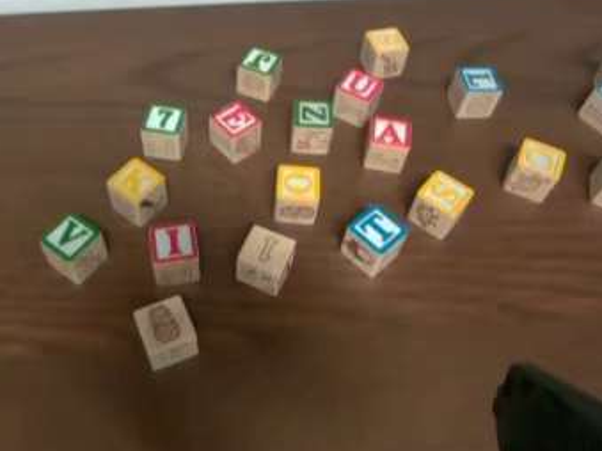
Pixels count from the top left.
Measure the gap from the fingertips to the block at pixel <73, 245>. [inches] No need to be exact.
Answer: 12
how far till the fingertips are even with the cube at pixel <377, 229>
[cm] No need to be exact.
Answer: 26
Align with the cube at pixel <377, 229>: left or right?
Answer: right
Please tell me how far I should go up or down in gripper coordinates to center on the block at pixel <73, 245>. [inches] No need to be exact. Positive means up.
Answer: -5
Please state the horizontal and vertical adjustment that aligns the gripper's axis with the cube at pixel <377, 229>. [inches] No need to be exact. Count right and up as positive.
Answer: 4, -5
